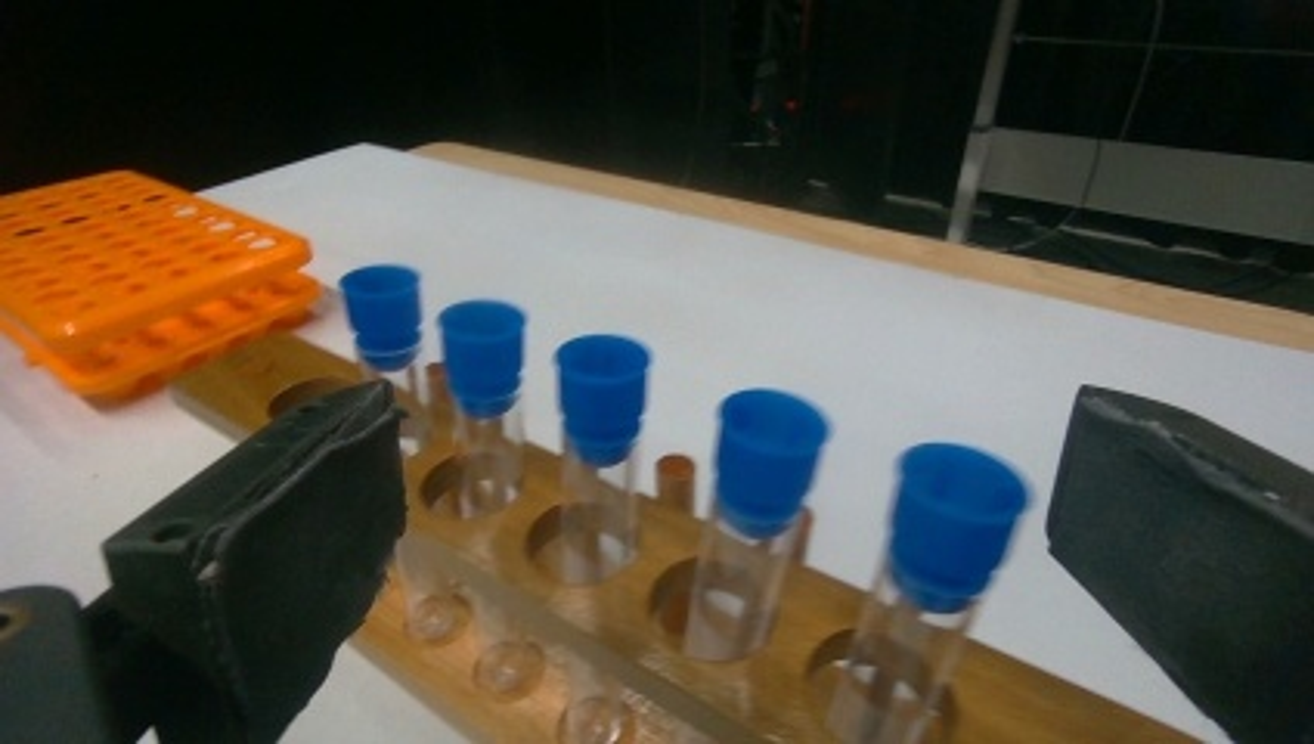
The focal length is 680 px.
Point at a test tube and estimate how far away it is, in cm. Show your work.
Location: (773, 426)
Edge pixels: (735, 658), (778, 392)
Span in pixels = sqrt((778 - 735)**2 + (658 - 392)**2) = 269 px
Actual span ~ 4.4 cm
Depth = focal length * actual span / span in pixels = 680 * 4.4 / 269 = 11.1 cm
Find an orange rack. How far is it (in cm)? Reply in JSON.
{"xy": [147, 277], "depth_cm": 33.4}
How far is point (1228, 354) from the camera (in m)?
0.330
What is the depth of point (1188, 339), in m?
0.344
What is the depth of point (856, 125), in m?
1.802
